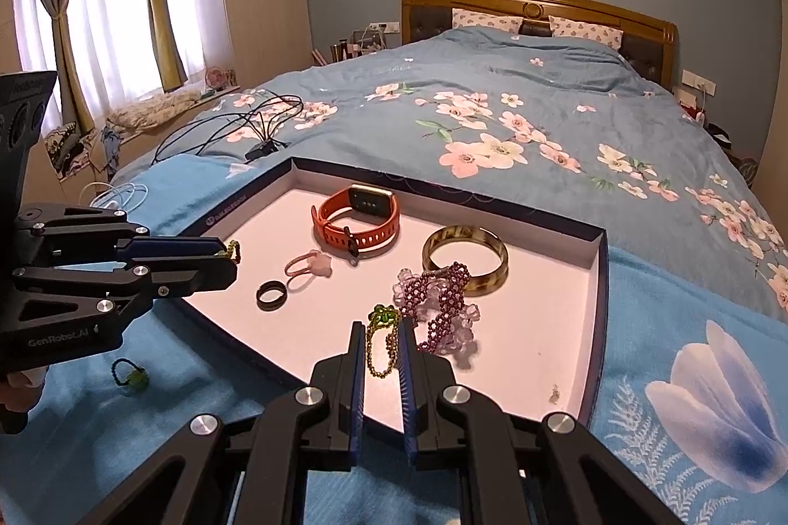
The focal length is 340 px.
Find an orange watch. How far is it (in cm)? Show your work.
Location: (360, 198)
Edge pixels: (322, 239), (396, 199)
Apparent size = √((396 - 322)² + (239 - 199)²) = 84 px
True size ≈ 6.6 cm
Distance from the camera = focal length × true size / apparent size = 340 × 6.6 / 84 = 26.7 cm
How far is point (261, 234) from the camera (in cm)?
28.5
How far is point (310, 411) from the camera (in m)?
0.074
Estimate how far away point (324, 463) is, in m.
0.067
